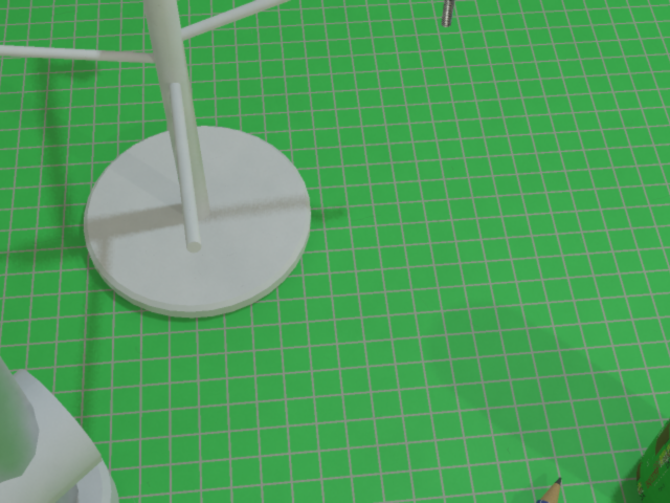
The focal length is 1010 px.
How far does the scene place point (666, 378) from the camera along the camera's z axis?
63.8cm

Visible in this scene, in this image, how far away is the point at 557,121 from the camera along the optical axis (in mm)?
752

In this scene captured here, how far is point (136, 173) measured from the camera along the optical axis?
2.308ft

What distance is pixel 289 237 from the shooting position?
2.219 ft

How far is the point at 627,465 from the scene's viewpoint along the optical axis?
60.7 cm

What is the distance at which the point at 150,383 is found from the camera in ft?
2.078

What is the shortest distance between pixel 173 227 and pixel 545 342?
25.8cm

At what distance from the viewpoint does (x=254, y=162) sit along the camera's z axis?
71.0cm

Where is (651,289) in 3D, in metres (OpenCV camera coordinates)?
(0.213, 0.026, 0.674)

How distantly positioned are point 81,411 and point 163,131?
222 millimetres

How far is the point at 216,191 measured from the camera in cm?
69.6

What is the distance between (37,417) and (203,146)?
0.278m

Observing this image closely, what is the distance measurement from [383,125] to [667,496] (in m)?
0.333

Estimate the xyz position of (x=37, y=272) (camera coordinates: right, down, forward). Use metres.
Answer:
(-0.198, 0.014, 0.676)

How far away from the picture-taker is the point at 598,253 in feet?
2.261

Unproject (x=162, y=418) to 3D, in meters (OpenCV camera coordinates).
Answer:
(-0.105, 0.102, 0.621)
